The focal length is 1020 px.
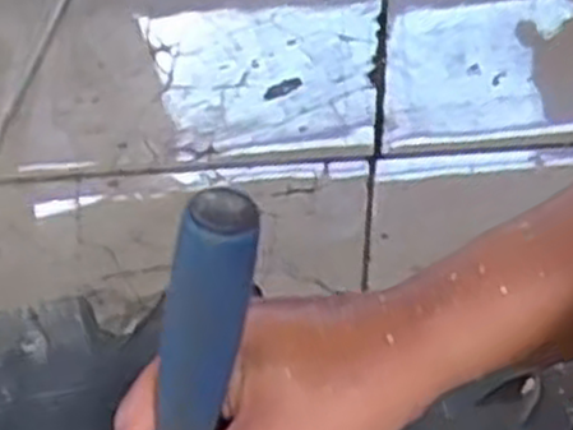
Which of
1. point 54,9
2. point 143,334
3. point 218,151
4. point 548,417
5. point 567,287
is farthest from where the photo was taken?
point 54,9

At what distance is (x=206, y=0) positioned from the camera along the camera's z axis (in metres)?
1.300

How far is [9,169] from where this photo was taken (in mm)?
1060

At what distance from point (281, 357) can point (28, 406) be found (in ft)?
0.726

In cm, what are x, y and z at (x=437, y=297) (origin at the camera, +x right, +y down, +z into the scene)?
(5.2, 2.9, 34.8)

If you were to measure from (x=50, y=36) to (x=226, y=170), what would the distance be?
0.374 meters

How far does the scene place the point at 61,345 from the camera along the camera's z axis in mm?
569

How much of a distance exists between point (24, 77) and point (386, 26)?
16.22 inches

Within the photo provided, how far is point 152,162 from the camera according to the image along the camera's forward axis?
1020 millimetres

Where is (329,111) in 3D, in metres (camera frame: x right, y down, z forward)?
(0.044, -0.104, 1.035)

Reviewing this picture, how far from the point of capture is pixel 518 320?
0.342m

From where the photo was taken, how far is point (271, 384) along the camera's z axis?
345 millimetres

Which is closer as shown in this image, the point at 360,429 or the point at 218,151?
the point at 360,429

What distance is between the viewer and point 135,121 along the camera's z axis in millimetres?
1072

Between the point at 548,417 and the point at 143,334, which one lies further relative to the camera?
the point at 143,334

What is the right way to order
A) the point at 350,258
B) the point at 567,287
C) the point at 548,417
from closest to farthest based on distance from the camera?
the point at 567,287
the point at 548,417
the point at 350,258

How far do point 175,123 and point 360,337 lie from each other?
0.751 meters

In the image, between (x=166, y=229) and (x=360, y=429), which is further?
(x=166, y=229)

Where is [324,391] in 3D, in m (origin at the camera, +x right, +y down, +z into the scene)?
(0.013, 0.059, 0.341)

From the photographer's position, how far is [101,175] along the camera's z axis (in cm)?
99.2

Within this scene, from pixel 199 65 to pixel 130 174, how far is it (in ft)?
0.657

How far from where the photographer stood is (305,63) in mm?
1128

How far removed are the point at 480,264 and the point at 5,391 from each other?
287mm
